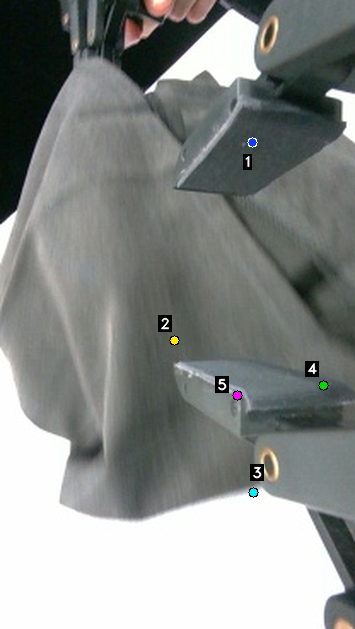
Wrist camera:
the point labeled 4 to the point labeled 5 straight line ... 20 millimetres
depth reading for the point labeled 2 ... 213 millimetres
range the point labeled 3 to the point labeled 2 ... 107 millimetres
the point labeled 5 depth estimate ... 74 millimetres
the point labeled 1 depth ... 82 millimetres
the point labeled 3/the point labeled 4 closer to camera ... the point labeled 4
